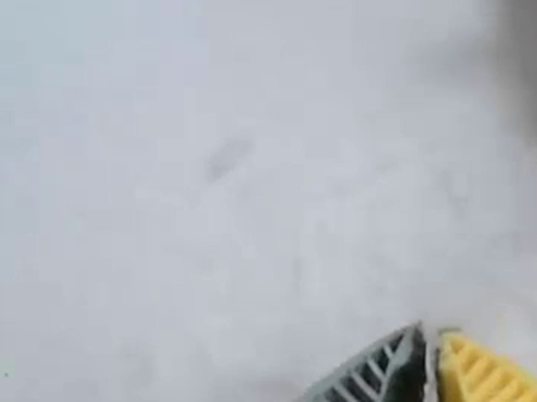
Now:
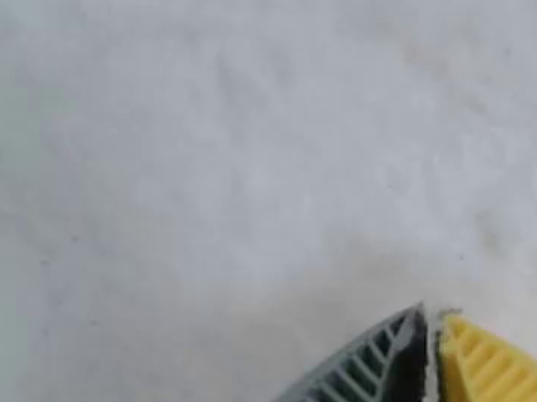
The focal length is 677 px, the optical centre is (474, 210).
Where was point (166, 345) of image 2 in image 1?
out of view
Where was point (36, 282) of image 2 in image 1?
out of view
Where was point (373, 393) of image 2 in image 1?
on the gripper
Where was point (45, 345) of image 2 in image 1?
out of view
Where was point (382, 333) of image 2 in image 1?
on the gripper
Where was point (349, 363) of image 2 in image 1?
on the gripper
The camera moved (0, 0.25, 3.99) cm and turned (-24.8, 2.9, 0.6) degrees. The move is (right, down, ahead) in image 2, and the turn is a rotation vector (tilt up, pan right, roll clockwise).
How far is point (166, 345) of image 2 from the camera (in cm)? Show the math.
In image 1: out of view, so can't triangulate
Depth by eye ≈ 14.7 cm
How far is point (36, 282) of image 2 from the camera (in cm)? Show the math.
In image 1: out of view, so can't triangulate
Depth by eye ≈ 15.1 cm
